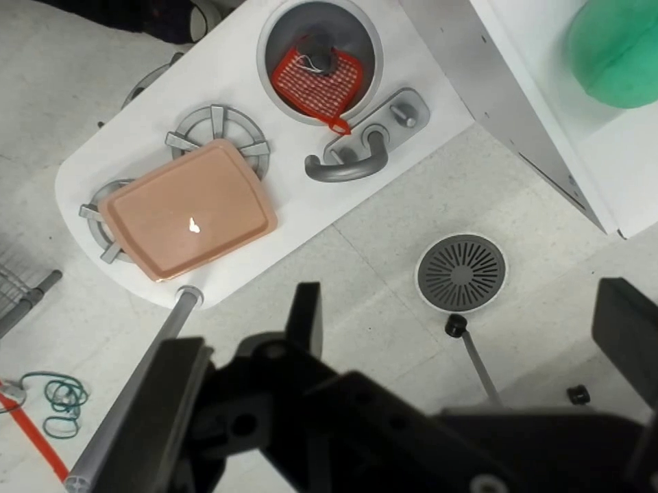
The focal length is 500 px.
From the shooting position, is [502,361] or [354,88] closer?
[354,88]

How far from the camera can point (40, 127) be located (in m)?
1.192

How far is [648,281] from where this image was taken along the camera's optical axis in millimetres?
1253

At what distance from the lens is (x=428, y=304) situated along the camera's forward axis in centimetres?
131.1

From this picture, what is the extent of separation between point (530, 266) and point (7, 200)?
129.8cm

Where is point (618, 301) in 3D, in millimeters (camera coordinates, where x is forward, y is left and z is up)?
(141, -85, -16)

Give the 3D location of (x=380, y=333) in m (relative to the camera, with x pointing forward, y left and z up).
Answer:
(1.379, -0.142, -0.239)

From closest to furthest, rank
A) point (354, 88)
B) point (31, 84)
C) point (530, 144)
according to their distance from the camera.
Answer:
point (530, 144) → point (354, 88) → point (31, 84)

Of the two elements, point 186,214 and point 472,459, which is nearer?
point 472,459

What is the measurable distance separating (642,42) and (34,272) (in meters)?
1.452

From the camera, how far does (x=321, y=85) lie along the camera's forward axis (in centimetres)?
68.4

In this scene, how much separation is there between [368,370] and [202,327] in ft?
1.567

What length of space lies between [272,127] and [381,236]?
2.004ft

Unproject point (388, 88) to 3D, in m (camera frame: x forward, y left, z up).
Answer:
(0.679, -0.081, 0.215)

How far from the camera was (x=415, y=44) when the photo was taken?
2.145ft

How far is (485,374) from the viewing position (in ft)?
3.781

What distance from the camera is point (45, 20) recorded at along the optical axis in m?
1.097

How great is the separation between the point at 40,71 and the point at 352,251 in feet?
2.615

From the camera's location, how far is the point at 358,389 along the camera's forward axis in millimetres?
93

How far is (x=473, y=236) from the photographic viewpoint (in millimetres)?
1232

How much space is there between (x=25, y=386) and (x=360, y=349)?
966mm

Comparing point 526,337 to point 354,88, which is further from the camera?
point 526,337

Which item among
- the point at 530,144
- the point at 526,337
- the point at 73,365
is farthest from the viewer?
the point at 73,365
